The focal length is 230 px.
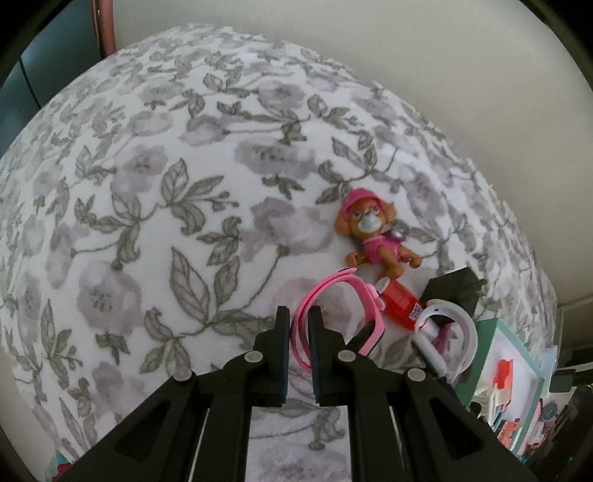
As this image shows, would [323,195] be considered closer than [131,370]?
No

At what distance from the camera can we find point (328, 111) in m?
0.238

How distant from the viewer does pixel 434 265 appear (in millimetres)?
198

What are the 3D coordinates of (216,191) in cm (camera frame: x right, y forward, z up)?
(-6.6, 17.7, 5.3)

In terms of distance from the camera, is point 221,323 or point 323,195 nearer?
point 221,323

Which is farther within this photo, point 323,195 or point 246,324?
point 323,195

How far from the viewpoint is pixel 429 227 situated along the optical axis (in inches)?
8.29

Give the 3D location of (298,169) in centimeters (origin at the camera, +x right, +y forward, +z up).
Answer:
(0.3, 19.9, 7.8)

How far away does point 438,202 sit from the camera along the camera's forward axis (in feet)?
0.735

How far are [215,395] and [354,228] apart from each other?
14.7 centimetres

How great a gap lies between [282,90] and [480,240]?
322 mm

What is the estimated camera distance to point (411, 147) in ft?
0.818

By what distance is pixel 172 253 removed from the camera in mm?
154

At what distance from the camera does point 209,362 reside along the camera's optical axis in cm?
13.7

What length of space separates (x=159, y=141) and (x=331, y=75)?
27.7 centimetres

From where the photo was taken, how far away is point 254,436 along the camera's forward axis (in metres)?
0.125

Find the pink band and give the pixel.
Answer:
(335,297)

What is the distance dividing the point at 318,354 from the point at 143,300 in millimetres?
134
